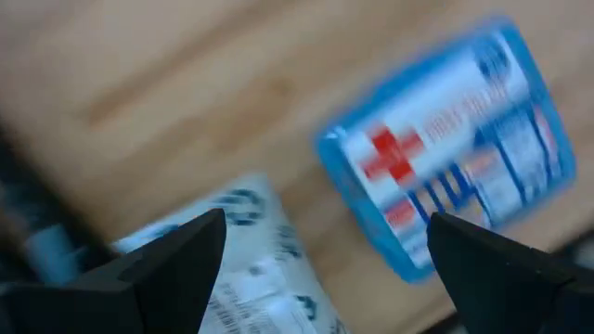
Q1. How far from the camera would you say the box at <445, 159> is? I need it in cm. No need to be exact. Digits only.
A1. 21

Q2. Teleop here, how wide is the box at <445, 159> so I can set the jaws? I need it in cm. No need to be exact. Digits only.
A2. 16

